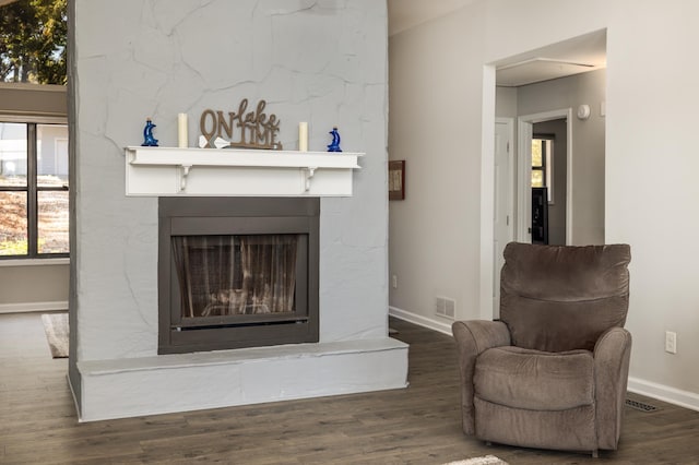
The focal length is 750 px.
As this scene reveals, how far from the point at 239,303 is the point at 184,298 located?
1.16 ft

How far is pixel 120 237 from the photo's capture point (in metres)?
4.21

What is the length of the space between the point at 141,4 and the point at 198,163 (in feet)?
3.09

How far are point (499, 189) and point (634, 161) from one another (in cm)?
277

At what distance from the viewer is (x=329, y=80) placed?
4715 mm

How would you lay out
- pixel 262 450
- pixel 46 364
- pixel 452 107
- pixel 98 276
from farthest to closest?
pixel 452 107 → pixel 46 364 → pixel 98 276 → pixel 262 450

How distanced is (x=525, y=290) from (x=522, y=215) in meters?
3.60

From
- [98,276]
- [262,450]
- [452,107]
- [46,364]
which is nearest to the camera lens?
[262,450]

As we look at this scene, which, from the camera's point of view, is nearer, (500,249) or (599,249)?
(599,249)

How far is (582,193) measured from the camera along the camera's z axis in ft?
21.9

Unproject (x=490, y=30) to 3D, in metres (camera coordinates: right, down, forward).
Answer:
(1.12, -1.61, 5.95)

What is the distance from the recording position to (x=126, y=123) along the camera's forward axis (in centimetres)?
420

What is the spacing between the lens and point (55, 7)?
25.7 feet

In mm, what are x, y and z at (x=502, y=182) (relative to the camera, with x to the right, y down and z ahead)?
(1519, -492, 7410)

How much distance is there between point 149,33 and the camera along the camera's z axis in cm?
424

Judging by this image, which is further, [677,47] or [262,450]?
[677,47]

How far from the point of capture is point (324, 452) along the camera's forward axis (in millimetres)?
3500

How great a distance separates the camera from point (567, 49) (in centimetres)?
545

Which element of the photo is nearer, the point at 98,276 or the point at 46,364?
the point at 98,276

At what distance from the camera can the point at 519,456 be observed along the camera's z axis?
3455 millimetres

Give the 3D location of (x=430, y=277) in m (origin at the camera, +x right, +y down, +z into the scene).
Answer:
(0.75, 0.42, 6.87)

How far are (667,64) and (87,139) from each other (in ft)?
11.0

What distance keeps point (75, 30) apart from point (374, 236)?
7.03 feet
